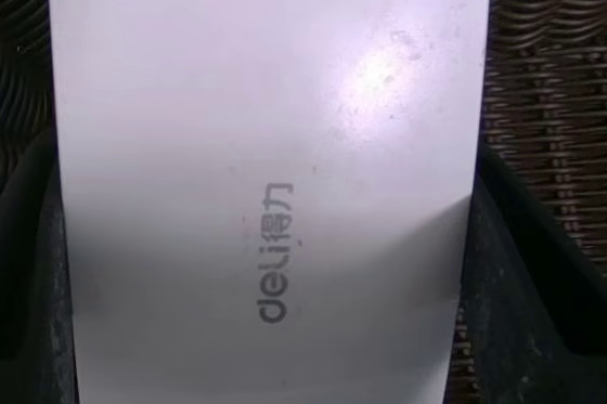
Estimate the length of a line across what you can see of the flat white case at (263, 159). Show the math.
True size ≈ 6.7 cm
Edge pixels: (59, 159), (475, 159)
Size in pixels = 475 - 59 = 416 px
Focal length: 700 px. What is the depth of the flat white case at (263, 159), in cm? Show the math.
Distance = focal length · true size / size in pixels = 700 · 6.7 / 416 = 11.3 cm
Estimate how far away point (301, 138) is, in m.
0.110
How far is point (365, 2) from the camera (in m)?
0.105
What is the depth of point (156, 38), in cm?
10.5
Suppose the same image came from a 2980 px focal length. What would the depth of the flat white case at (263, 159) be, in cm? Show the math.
Distance = focal length · true size / size in pixels = 2980 · 6.7 / 416 = 48.0 cm
